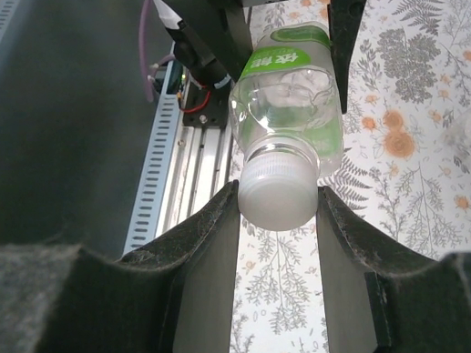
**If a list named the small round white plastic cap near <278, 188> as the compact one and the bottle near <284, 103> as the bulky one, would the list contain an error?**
No.

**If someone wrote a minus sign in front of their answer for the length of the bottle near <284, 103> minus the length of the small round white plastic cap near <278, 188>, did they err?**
Yes.

